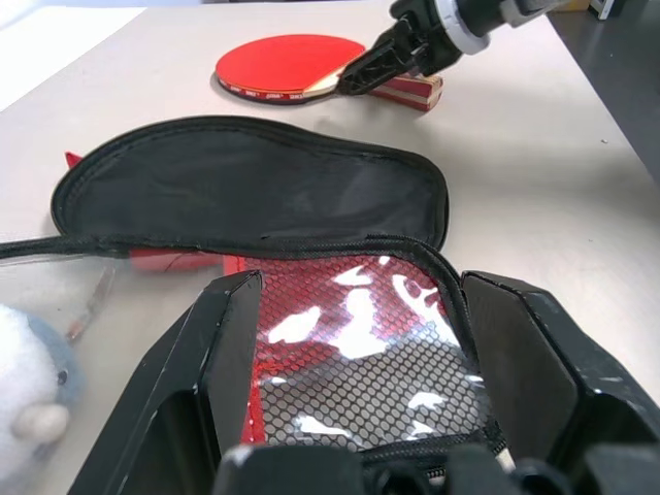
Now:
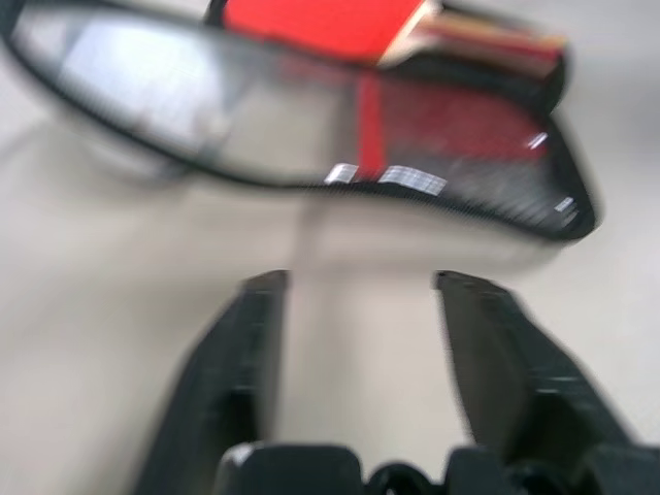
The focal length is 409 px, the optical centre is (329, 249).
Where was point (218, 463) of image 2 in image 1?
on the gripper
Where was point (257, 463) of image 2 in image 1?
on the gripper
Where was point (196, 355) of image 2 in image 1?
on the gripper
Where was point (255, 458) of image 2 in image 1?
on the gripper
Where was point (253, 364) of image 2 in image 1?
on the gripper
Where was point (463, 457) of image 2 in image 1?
on the gripper
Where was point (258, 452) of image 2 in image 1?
on the gripper
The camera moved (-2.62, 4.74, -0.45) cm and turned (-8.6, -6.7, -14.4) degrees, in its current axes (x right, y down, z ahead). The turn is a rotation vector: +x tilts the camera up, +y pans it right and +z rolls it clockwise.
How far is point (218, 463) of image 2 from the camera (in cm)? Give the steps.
In image 1: it moves with the camera, so can't triangulate
Depth ≈ 6.7 cm
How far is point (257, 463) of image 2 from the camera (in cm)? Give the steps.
In image 1: it moves with the camera, so can't triangulate
Depth ≈ 5.6 cm
